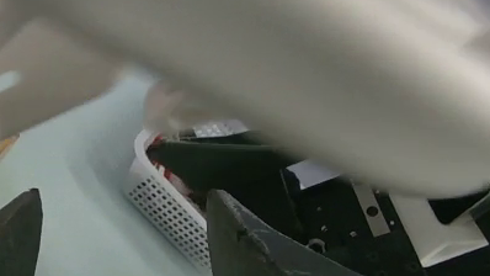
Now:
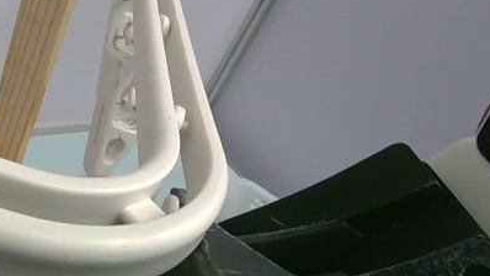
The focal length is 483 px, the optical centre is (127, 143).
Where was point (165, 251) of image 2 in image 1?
moved
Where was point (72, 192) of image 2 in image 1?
moved
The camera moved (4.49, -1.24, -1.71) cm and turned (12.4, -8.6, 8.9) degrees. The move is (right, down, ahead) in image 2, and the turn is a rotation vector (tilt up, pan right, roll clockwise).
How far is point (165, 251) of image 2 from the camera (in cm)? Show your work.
In image 1: it moved, so can't triangulate
Depth by eye: about 8.7 cm
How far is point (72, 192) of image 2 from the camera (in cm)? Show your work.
In image 1: it moved, so can't triangulate
Depth by eye: about 8.5 cm
